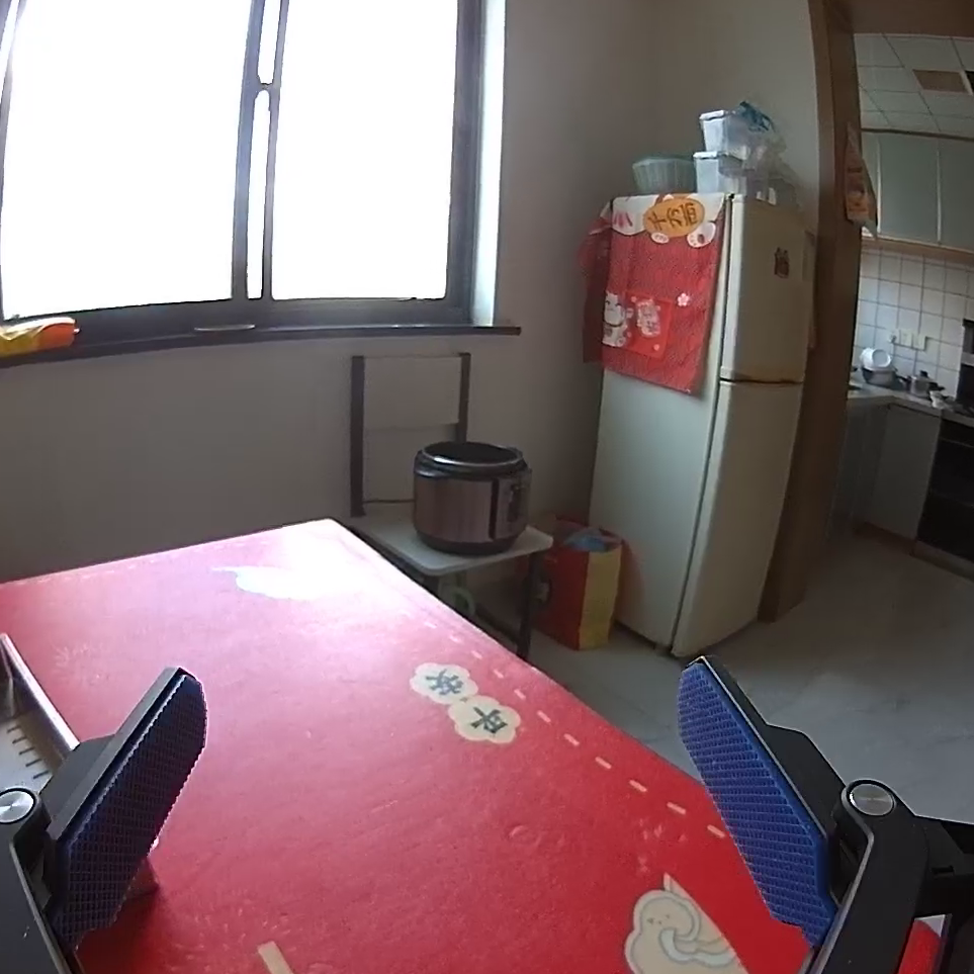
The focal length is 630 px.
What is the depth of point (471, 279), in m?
1.808
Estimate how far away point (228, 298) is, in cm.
143.3
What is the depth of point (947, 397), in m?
2.555
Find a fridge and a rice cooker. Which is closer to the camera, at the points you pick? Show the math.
Fridge: pixel (690, 477), depth ~ 165.4 cm
Rice cooker: pixel (471, 491), depth ~ 137.9 cm
Comparison: 137.9 < 165.4
Closer to the camera: rice cooker
